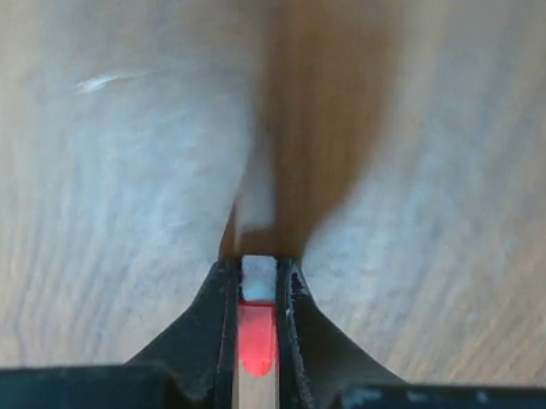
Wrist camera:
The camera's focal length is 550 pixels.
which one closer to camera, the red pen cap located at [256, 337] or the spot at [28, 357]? The red pen cap located at [256, 337].
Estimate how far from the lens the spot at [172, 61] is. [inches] 4.5in.
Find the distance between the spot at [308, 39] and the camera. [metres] 0.110m.
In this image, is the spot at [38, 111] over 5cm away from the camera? Yes.
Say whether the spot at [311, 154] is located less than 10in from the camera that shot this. Yes.
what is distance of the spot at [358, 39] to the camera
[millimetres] 110mm.
